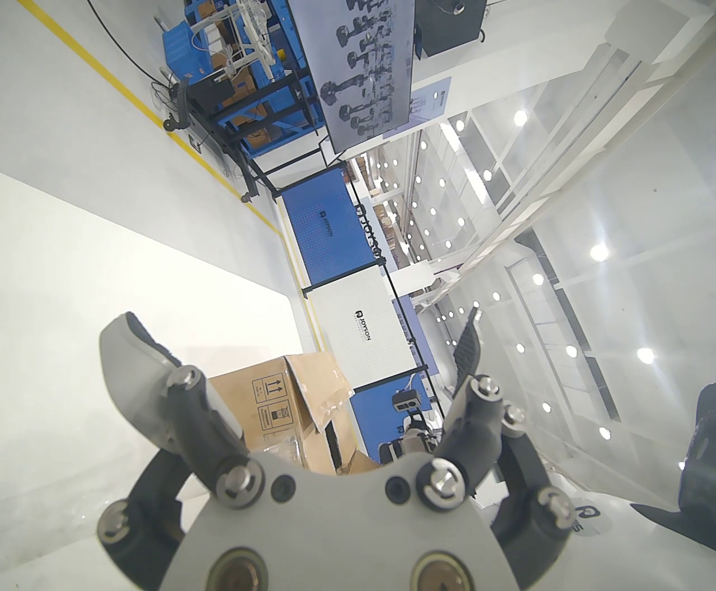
The camera is separated from the point at [383, 78] by six feet.
The distance separating the point at [609, 284] and the point at [383, 78] is roughly fifteen feet.
A string stretched from the point at [201, 181] to the point at [498, 218] would measure eighteen feet.
